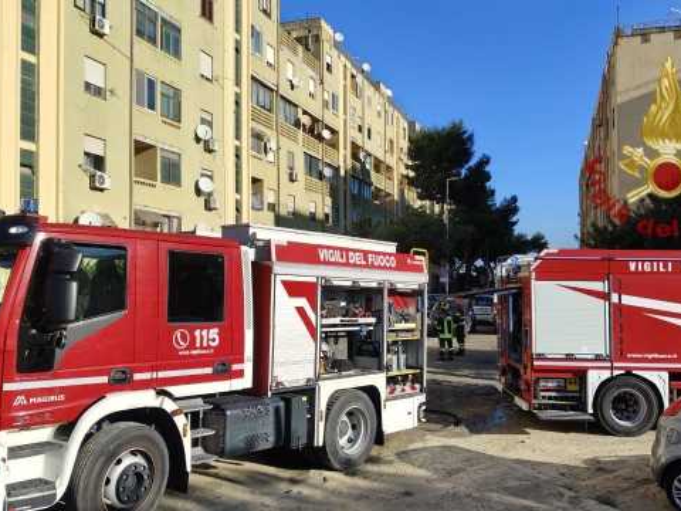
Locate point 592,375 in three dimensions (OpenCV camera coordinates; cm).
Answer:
(383, 182, 1067)

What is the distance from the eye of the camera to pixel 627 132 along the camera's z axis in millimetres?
38903

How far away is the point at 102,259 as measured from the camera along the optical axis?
242 inches

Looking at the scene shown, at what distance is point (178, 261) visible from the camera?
22.4 ft

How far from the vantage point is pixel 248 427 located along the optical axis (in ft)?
23.9

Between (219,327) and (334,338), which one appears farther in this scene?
(334,338)

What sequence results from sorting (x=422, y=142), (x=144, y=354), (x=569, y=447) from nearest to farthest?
(x=144, y=354), (x=569, y=447), (x=422, y=142)

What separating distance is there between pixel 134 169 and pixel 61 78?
441cm

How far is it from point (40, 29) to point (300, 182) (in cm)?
2127

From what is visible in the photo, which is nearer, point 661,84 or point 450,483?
point 450,483

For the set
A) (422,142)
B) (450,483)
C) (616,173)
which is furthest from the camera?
(422,142)

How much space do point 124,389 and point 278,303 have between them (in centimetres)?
212

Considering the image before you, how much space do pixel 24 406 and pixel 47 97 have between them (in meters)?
16.2

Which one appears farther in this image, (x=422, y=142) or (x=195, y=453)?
(x=422, y=142)

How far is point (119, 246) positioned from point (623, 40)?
3885cm

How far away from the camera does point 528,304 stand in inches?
434

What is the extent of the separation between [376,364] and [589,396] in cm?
360

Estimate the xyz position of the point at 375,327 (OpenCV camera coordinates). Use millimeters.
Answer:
(466, 960, 9433)

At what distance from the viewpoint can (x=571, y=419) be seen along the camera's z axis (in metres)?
10.7

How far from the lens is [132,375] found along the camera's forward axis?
628 centimetres

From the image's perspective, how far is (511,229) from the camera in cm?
5606

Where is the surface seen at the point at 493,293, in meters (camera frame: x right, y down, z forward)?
(2.74, 0.68, 12.63)

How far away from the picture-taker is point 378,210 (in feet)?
189
